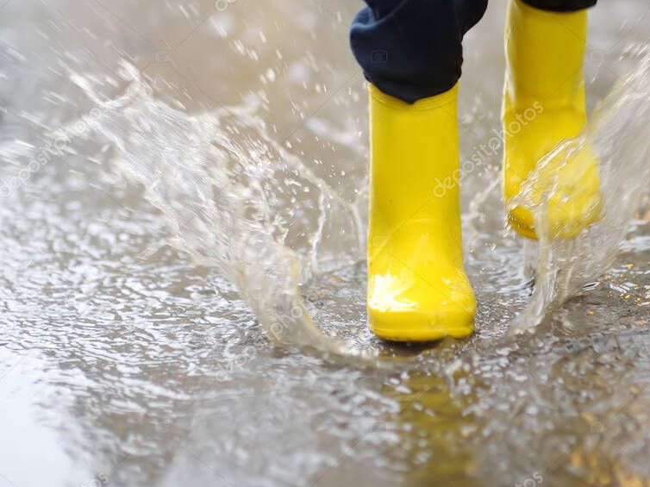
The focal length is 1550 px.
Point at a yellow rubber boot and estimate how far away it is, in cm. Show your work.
Pixel: (415, 221)
Edge pixels: (410, 105), (421, 340)
Apparent span = sqrt((421 - 410)**2 + (340 - 105)**2) = 235 px
Physical span ~ 20.0 cm
Depth = focal length * physical span / apparent span = 1550 * 20.0 / 235 = 131.9 cm
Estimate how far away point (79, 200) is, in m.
1.753
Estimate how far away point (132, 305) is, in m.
1.424
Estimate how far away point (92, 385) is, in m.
1.228
